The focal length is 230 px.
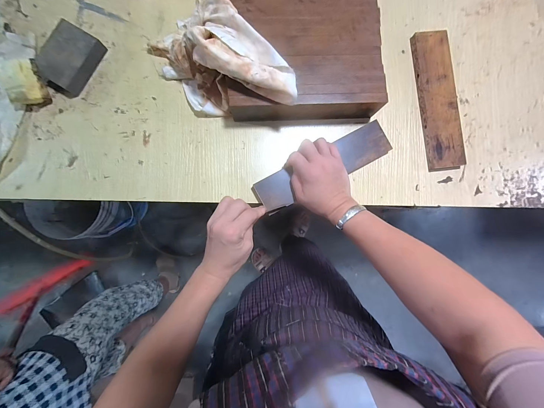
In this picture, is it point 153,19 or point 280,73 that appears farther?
point 153,19

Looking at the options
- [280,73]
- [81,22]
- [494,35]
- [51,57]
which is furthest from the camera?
[494,35]

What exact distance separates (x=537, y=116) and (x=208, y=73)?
0.623m

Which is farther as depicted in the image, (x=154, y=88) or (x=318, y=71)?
(x=154, y=88)

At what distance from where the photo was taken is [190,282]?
1.122ft

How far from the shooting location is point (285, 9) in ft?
1.183

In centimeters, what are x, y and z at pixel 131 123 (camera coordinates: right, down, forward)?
(-24.5, -14.1, 40.2)

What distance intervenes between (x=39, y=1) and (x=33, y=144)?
0.831 feet

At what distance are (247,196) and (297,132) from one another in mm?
144

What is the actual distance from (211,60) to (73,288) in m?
1.584

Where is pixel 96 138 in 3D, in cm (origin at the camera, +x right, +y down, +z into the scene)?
(-30.2, -11.2, 39.6)

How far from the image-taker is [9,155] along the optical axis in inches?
15.14

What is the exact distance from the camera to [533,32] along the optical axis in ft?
1.489

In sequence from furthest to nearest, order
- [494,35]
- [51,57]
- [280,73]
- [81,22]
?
[494,35] > [81,22] > [51,57] > [280,73]

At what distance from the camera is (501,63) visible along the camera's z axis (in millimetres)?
443

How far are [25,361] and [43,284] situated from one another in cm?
87.3

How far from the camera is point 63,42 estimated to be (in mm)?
367

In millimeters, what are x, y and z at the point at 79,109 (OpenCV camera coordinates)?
(-332, -164, 398)

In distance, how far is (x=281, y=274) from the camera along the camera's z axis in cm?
65.8

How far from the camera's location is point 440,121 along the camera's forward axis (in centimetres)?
41.6

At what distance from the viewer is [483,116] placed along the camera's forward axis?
43.7 centimetres

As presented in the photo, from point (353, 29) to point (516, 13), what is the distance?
14.79 inches

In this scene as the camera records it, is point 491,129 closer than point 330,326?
No
